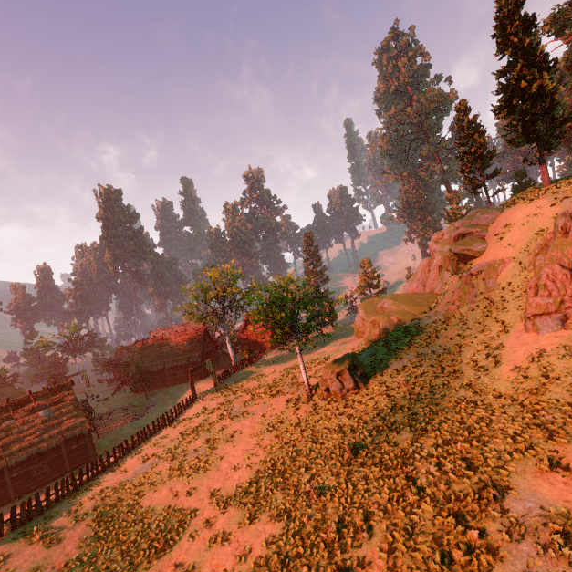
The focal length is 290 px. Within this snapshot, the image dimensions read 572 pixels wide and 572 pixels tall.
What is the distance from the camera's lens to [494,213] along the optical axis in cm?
2564

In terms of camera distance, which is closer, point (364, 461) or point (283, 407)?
point (364, 461)

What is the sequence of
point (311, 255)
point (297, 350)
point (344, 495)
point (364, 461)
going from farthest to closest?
point (311, 255) → point (297, 350) → point (364, 461) → point (344, 495)

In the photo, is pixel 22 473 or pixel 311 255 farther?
pixel 311 255

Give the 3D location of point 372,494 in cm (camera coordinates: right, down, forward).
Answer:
(364, 873, 1213)

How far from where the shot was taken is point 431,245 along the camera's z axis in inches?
1892

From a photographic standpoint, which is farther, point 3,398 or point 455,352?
point 3,398

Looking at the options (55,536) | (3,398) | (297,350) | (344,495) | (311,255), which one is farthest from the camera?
(311,255)

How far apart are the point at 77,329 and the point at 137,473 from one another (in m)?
59.2

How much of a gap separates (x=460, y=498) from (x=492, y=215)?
23958 mm

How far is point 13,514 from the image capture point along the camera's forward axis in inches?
674

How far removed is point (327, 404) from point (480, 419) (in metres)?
10.6

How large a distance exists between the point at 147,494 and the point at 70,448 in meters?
16.1

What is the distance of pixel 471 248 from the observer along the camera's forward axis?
80.6 feet

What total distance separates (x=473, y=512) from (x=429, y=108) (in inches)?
2973

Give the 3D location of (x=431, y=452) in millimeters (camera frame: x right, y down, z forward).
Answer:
(6419, 7355, 12788)

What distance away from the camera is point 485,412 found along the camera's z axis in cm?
1346

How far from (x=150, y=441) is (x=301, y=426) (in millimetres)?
15401

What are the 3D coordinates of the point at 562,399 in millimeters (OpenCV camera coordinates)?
(11597, 4757, 12104)

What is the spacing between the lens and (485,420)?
13.1 meters

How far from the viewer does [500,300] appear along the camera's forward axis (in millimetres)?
19932

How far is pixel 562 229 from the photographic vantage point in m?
17.7

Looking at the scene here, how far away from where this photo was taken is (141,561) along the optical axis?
13.9m
